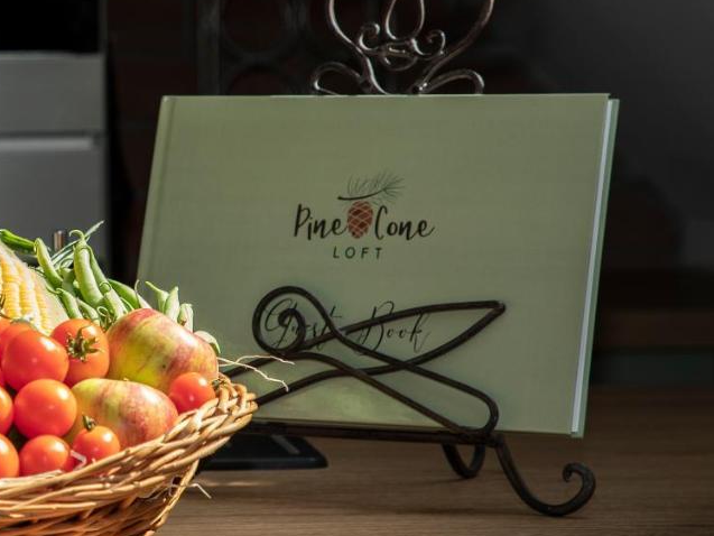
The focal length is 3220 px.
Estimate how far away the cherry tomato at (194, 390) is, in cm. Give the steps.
Edge pixels: (173, 403), (211, 380)
Physical span: about 2.3 cm
Apparent span = sqrt((211 - 173)^2 + (403 - 380)^2) = 44 px
Depth = focal length * physical span / apparent span = 3220 * 2.3 / 44 = 168.3 cm
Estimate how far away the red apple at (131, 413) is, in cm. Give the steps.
Edge pixels: (85, 380), (162, 435)
Physical span: about 4.8 cm
Apparent span = sqrt((162 - 85)^2 + (435 - 380)^2) = 95 px
Depth = focal length * physical span / apparent span = 3220 * 4.8 / 95 = 162.7 cm
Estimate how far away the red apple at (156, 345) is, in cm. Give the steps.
Edge pixels: (107, 339), (218, 368)
Physical span: about 6.0 cm
Apparent span = sqrt((218 - 107)^2 + (368 - 339)^2) = 115 px
Depth = focal length * physical span / apparent span = 3220 * 6.0 / 115 = 168.0 cm
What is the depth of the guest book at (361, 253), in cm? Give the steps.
Edge pixels: (139, 262), (602, 262)
Physical span: about 26.7 cm
Apparent span = 602 - 139 = 463 px
Depth = focal length * physical span / apparent span = 3220 * 26.7 / 463 = 185.7 cm
